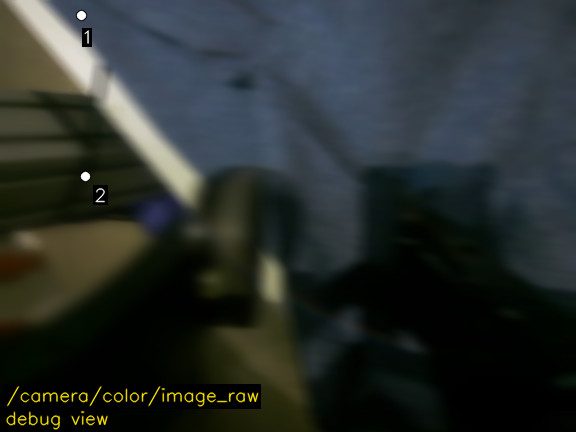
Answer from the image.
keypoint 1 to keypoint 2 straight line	7.7 cm
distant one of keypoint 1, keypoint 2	Keypoint 2
